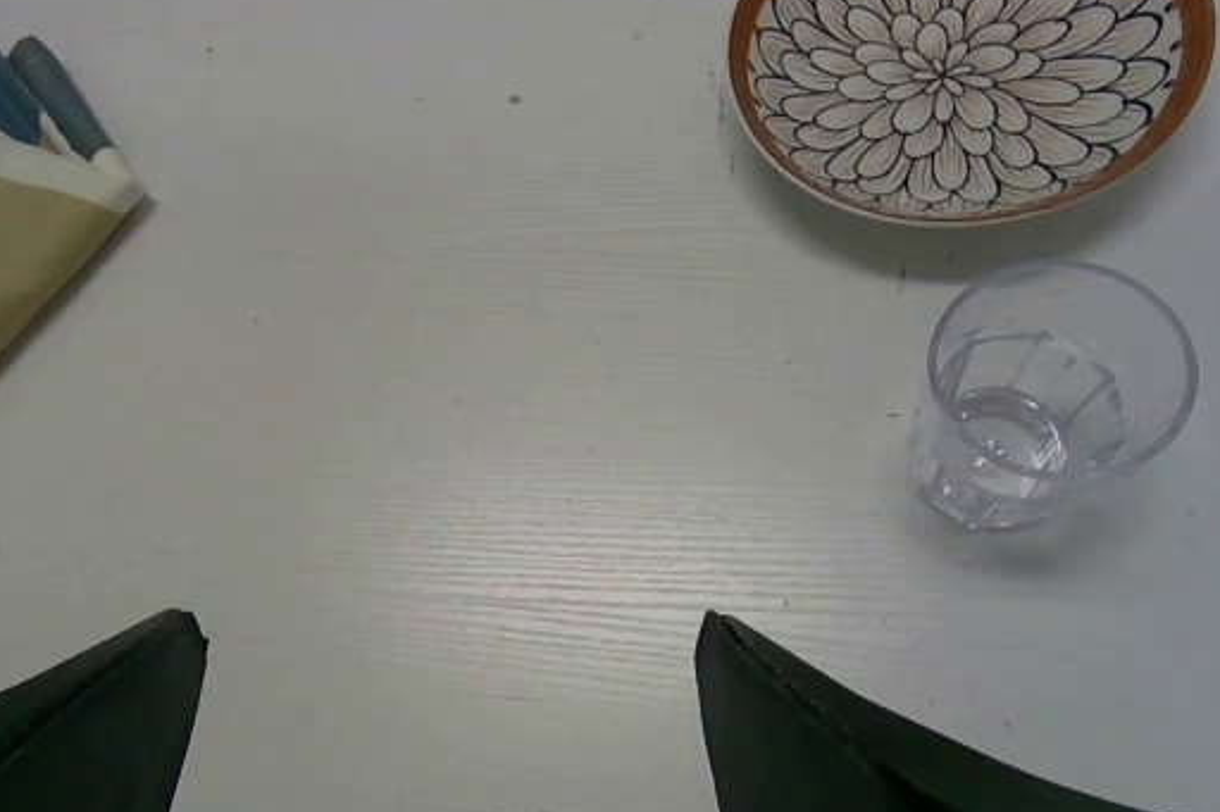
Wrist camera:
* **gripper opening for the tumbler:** 10.9 cm
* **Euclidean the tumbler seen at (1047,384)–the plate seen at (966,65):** 17.4 cm
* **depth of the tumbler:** 39.4 cm
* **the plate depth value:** 45.0 cm
